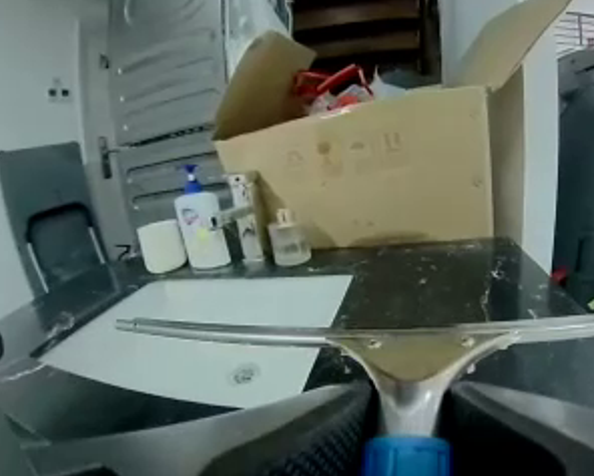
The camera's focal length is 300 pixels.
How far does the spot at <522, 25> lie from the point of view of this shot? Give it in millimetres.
414 mm
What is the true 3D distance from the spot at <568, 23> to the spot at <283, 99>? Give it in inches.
165.3 in
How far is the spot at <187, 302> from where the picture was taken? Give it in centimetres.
52.2 cm
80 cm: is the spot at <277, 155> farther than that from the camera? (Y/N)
N
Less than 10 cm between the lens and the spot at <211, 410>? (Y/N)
N
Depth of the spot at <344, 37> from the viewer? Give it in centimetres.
210.5 cm
